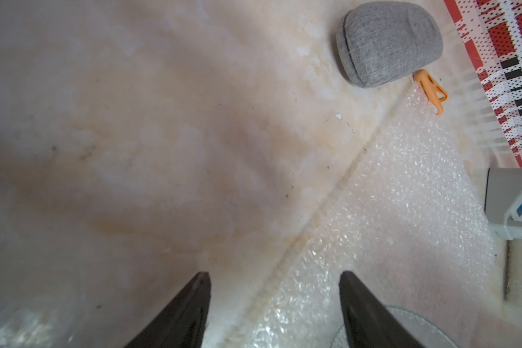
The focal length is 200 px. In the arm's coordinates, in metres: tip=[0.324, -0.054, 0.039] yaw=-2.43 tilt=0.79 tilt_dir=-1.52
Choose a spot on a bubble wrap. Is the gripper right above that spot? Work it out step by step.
Bubble wrap: at (402, 230)
Going straight down, the gripper lands at: (249, 266)
Error right in the image ≈ 0.173 m
Error up in the image ≈ 0.006 m
Image right, in the arm's axes = (cos(yaw), sin(yaw)) = (cos(-2.43), sin(-2.43)) = (-0.757, -0.653)
Image up, in the arm's axes = (-sin(yaw), cos(yaw)) = (0.653, -0.757)
Move = error right * image right + error up * image up = 0.173 * (-0.757, -0.653) + 0.006 * (0.653, -0.757) = (-0.127, -0.118) m
Target = tip + move = (0.324, -0.054) + (-0.127, -0.118) = (0.197, -0.172) m
Length of the move = sqrt((-0.127)^2 + (-0.118)^2) = 0.173 m
Lined up (within 0.02 m)? 0.173 >= 0.02, so no
